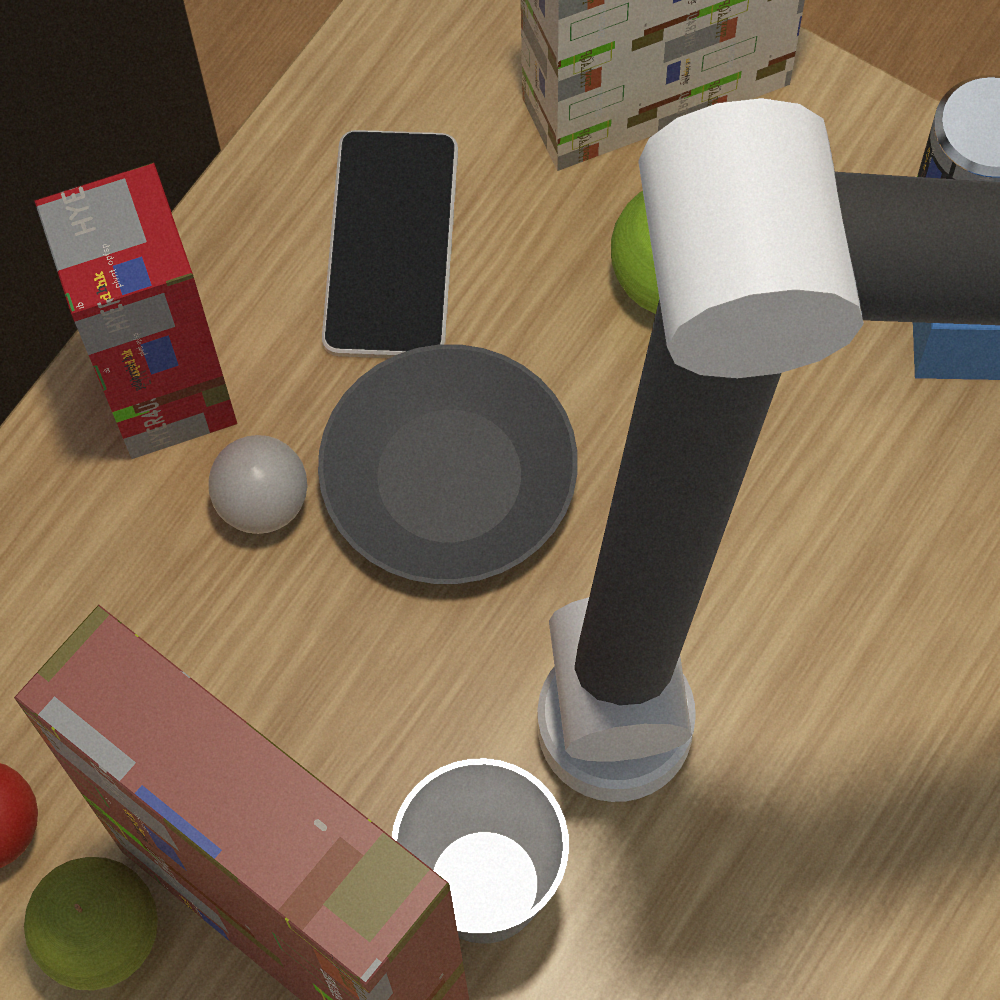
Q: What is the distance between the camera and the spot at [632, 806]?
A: About 1.34 m
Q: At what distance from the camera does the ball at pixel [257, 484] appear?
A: About 1.36 m
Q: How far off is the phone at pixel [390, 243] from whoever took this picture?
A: About 1.46 m
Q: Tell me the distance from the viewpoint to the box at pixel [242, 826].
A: About 1.04 m
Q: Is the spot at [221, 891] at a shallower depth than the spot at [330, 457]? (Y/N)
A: Y
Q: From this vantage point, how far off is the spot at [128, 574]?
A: About 1.40 m
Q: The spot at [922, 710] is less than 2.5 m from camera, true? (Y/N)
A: Y
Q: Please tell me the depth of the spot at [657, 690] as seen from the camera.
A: About 1.22 m
